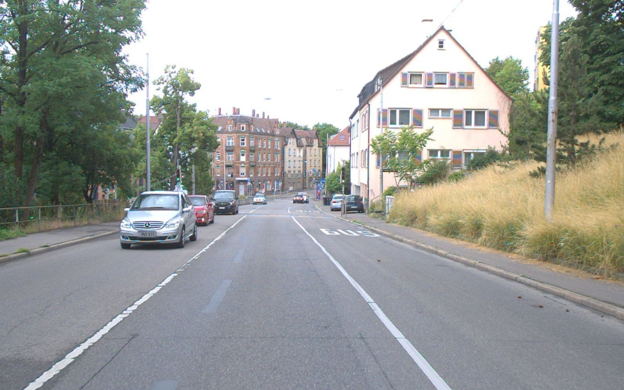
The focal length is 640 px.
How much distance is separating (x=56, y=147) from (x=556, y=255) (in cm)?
3509

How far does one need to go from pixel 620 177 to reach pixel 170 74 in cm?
5155

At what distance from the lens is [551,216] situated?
14.3 m

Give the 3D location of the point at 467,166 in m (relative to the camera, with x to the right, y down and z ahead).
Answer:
(11.78, -2.04, 48.50)

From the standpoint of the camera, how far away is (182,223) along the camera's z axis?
18375 millimetres

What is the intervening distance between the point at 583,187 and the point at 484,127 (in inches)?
1300

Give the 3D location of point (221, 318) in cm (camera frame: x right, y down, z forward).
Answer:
(-112, 146, 787)

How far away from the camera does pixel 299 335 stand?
695 centimetres

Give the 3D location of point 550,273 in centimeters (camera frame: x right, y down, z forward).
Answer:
(456, 144, 1229)

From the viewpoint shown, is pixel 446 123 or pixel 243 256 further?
pixel 446 123

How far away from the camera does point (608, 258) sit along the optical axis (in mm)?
11613

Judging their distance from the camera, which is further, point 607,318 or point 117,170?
point 117,170

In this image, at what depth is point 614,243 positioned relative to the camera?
37.6ft

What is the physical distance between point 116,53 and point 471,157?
28.0 m

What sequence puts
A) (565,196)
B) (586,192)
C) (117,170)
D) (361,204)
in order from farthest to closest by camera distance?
(361,204) → (117,170) → (586,192) → (565,196)

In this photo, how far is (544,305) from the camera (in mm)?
9340

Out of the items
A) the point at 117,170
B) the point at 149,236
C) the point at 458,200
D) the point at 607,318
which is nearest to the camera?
the point at 607,318

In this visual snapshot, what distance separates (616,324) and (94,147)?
104 feet

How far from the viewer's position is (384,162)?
1682 inches

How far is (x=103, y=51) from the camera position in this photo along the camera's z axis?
2753cm

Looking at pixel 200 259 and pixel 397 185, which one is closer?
pixel 200 259

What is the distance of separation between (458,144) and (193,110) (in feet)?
90.3

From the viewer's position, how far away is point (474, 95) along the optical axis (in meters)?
48.4
